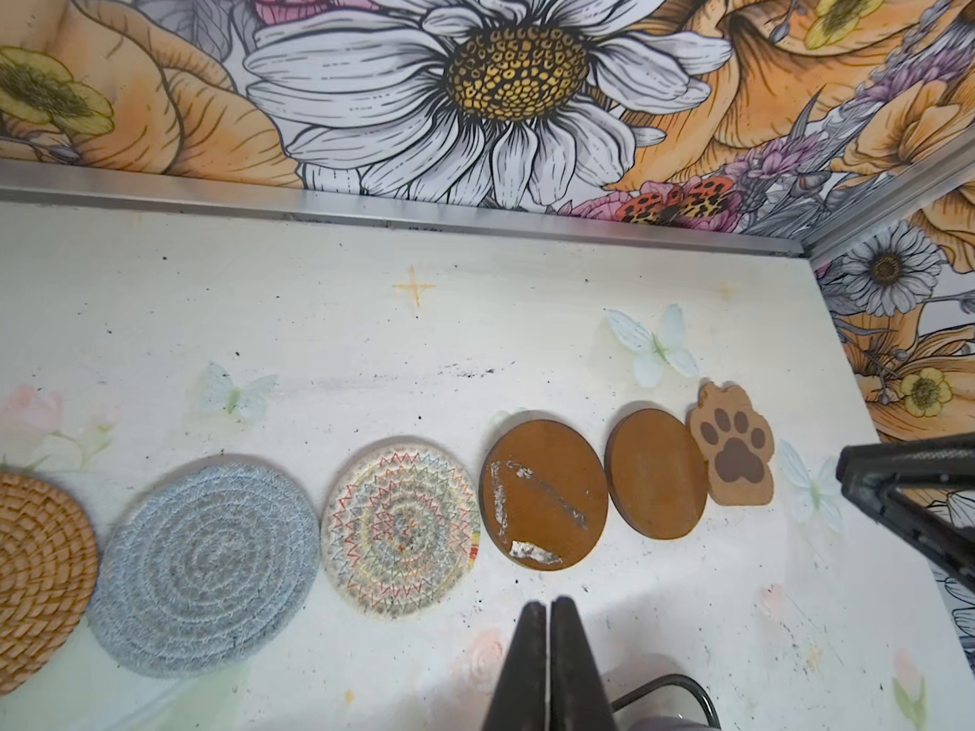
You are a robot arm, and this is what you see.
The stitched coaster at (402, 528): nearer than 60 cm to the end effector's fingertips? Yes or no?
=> Yes
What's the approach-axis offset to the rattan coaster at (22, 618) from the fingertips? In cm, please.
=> 9.0 cm
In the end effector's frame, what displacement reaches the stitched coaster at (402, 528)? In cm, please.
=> Left: 9.8 cm, down: 14.3 cm and forward: 17.3 cm
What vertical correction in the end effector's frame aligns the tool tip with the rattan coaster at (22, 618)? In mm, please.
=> Down: 116 mm
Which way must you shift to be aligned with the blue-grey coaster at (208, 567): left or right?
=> Left
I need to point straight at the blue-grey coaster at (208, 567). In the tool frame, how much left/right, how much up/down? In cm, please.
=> Left: 19.3 cm and down: 12.4 cm
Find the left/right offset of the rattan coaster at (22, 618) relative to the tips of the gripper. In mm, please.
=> Left: 257 mm
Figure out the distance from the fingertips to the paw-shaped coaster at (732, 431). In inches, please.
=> 17.0 in
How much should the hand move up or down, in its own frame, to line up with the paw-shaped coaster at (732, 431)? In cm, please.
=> Down: 18.3 cm
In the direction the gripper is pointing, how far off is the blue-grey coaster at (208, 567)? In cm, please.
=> 12.6 cm
